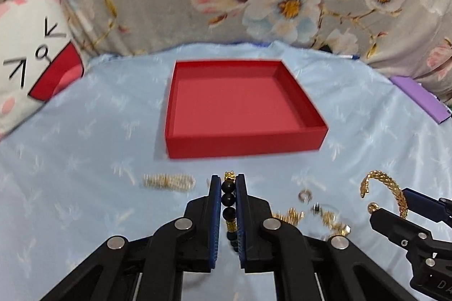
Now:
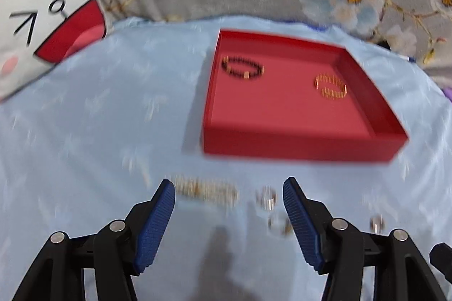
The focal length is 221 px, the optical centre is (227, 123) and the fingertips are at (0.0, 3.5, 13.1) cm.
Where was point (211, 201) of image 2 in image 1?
[176, 188]
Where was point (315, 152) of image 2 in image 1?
[254, 147]
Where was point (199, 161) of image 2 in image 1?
[167, 164]
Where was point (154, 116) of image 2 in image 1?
[132, 136]
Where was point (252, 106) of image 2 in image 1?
[204, 120]
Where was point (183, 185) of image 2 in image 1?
[156, 180]
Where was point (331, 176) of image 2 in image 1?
[267, 164]
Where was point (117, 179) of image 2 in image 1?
[111, 183]
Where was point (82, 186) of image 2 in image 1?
[86, 191]
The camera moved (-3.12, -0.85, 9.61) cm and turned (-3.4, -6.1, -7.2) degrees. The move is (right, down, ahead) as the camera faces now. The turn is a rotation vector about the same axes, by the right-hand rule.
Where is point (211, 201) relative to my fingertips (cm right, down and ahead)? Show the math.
Match in image 1: (176, 188)
Lens distortion: small
Corrected for the turn = (176, 188) rotated by (3.4, 6.1, 7.2) degrees = (194, 168)
Disparity in y = 168 - 201 = -33 px
Pixels from centre = 168 - 123 = 45 px
Depth = (focal length * move down - pixels from centre * move ahead) / disparity = (221 * (-0.85) - 45 * 9.61) / (-33) = (-187.85 - 432.45) / (-33) = -620.3 / (-33) = 18.8 cm
Right of the camera: about -1.5 cm
Down from the camera: about 6.9 cm
Offset = (right, down, depth) - fingertips = (-1.5, 6.9, 18.8) - (0.0, 3.5, 13.1) = (-1.5, 3.4, 5.7) cm
Between the fingers? no
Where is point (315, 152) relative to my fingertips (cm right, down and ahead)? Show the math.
Match in image 1: (254, 147)
Lens distortion: too large to triangulate
Estimated depth: about 21.3 cm
Right of the camera: about 9.0 cm
Down from the camera: about 2.9 cm
Offset = (right, down, depth) - fingertips = (9.0, 2.9, 21.3) - (0.0, 3.5, 13.1) = (9.0, -0.6, 8.2) cm
Between the fingers? no
